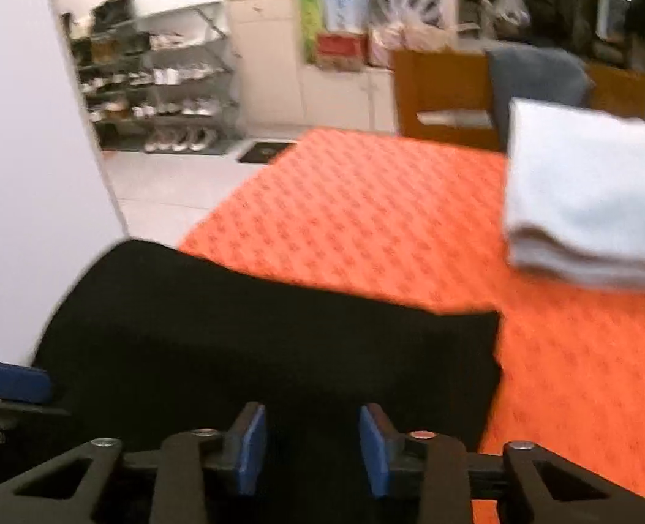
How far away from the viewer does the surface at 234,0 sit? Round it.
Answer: Approximately 224 centimeters.
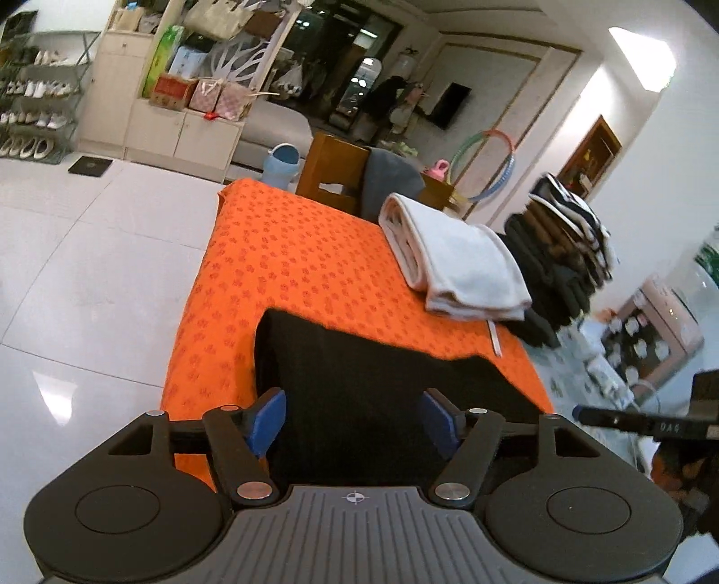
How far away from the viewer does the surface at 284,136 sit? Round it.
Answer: Approximately 222 centimeters.
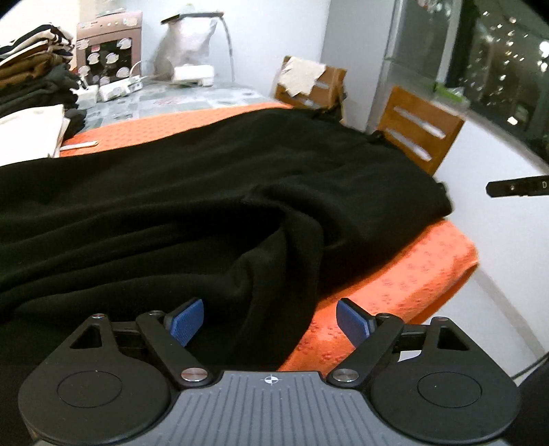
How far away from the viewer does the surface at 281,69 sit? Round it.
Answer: Approximately 121 centimeters.
